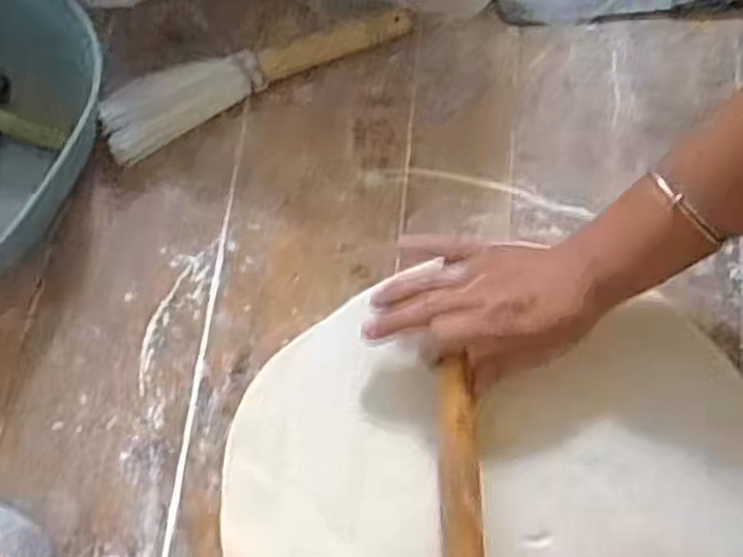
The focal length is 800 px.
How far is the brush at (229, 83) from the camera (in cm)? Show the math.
Edges: (108, 149), (401, 10)
True size parallel to the image plane ≈ 25.4 cm
Size in the image = √((401 - 108)² + (149 - 10)²) = 324 px
Depth = focal length · true size / size in the image = 800 · 25.4 / 324 = 62.7 cm
